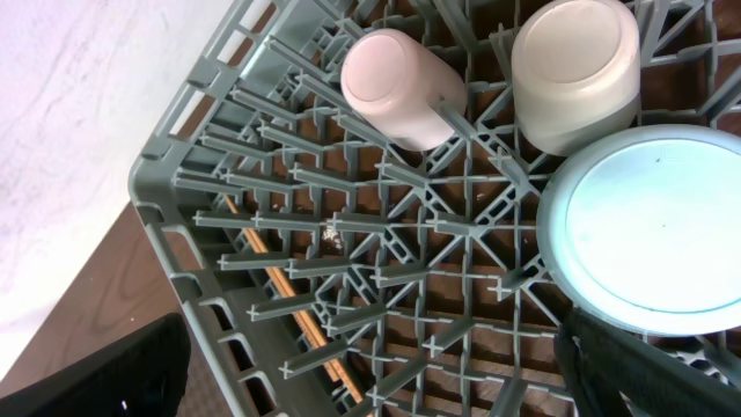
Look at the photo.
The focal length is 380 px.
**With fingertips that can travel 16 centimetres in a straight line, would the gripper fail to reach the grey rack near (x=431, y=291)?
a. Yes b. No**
a

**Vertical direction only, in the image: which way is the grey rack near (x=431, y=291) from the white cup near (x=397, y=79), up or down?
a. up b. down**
b

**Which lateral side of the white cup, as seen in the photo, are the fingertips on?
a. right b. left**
b

